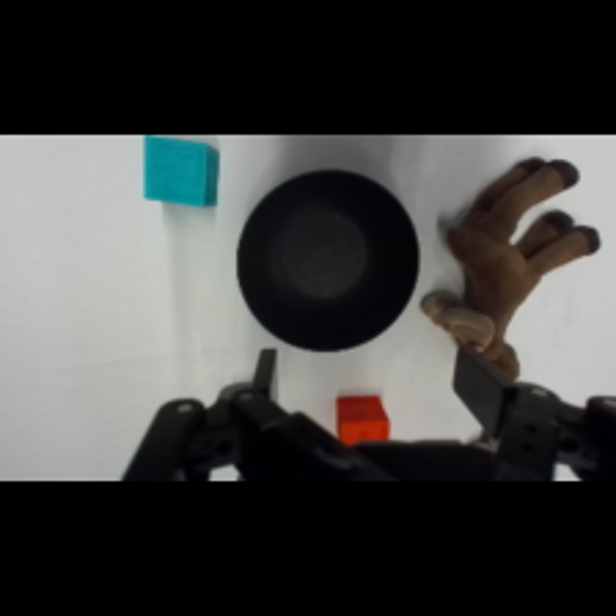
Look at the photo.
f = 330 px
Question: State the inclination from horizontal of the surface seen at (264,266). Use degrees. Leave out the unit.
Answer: 56

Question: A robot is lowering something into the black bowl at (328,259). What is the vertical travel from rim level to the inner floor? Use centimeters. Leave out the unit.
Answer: 5.9

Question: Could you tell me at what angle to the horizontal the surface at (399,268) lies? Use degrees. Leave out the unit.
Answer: 65

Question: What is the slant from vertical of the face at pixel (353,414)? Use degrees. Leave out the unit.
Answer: 3

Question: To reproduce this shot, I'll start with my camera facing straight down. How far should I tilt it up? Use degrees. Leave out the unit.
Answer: 16

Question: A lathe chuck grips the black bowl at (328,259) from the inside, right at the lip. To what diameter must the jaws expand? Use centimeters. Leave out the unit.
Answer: 16.8

